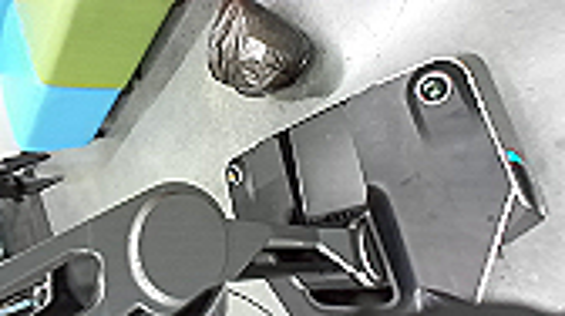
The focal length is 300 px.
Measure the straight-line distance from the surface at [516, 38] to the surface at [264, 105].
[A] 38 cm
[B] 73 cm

B

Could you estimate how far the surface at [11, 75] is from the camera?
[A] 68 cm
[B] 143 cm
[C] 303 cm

B

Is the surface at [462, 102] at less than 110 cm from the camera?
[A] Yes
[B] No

A

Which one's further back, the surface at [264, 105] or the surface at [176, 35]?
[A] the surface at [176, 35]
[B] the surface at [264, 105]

A

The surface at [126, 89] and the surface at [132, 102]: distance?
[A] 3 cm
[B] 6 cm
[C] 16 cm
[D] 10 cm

D

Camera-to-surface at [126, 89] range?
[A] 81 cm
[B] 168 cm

B

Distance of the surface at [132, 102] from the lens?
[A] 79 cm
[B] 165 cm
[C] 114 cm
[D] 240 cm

B

